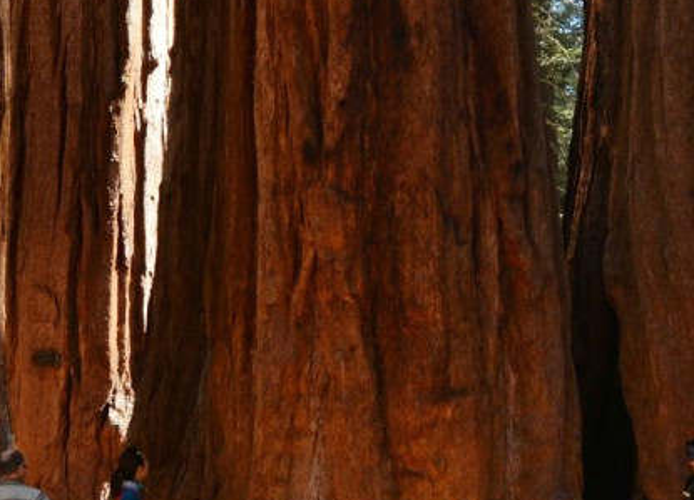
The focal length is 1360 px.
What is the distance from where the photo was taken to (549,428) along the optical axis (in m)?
6.89

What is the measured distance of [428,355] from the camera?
6753mm

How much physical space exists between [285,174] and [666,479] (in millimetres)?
2487

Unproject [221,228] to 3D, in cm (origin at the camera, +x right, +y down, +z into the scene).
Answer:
(-73, -13, 797)

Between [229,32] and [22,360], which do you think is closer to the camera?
[229,32]

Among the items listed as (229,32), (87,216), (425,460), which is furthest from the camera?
(87,216)

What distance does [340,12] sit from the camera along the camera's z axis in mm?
6890

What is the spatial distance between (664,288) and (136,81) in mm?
7745

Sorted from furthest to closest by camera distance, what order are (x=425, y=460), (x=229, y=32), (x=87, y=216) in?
(x=87, y=216) → (x=229, y=32) → (x=425, y=460)

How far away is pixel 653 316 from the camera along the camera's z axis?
6972 mm

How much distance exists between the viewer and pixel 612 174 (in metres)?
7.97

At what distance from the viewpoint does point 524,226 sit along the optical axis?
23.5 ft

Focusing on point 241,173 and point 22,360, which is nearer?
point 241,173

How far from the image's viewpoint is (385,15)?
22.9ft

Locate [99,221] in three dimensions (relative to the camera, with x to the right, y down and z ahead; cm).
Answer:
(-237, -27, 1316)

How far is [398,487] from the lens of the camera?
671 cm

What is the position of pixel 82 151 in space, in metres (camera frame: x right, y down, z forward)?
(-2.55, -0.95, 13.32)

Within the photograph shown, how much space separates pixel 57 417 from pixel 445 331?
23.4 feet

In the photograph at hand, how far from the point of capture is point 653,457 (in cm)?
691

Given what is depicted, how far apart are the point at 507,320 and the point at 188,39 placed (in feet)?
10.1

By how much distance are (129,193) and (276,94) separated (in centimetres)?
651

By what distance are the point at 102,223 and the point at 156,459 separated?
5.18m
